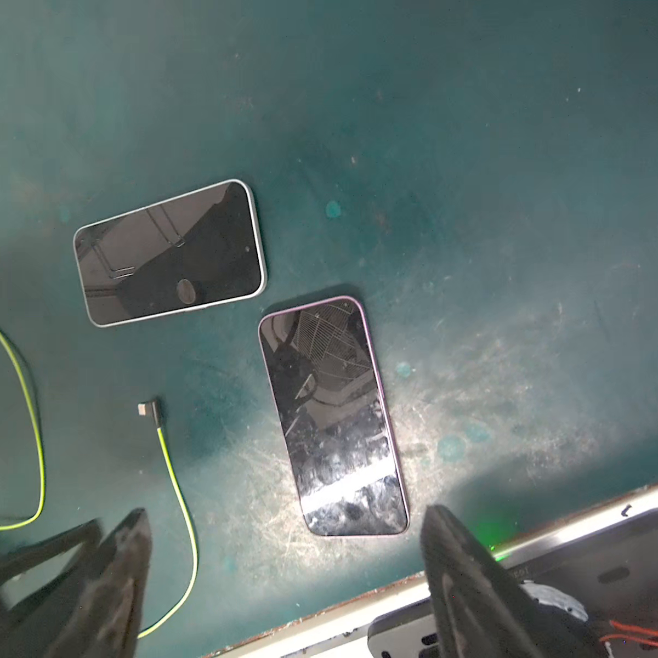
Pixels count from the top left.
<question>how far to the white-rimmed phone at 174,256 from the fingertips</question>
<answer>21 cm</answer>
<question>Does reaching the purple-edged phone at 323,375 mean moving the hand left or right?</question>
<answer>right</answer>
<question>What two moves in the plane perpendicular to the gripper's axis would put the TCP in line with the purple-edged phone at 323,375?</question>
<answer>3 cm to the right and 5 cm down</answer>
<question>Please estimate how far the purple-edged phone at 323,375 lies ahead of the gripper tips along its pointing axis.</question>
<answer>14 cm</answer>
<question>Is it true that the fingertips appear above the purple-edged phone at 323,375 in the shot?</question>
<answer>no</answer>
